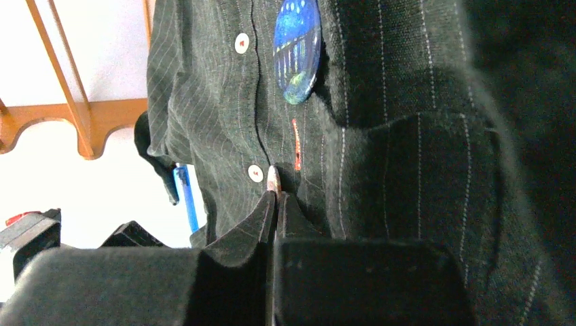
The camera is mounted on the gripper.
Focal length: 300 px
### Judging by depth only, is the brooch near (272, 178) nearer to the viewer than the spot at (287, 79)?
No.

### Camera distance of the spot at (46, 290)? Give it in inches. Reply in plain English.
The spot at (46, 290) is at a depth of 1.2 inches.

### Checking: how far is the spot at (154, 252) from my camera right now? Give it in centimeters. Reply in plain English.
Seen from the camera, the spot at (154, 252) lies at a depth of 3.3 centimeters.

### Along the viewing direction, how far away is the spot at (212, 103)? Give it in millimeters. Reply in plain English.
From the lens, the spot at (212, 103) is about 242 millimeters away.

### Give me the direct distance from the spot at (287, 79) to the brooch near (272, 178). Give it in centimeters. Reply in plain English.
The distance from the spot at (287, 79) to the brooch near (272, 178) is 6.1 centimeters.

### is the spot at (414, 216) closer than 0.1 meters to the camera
Yes.

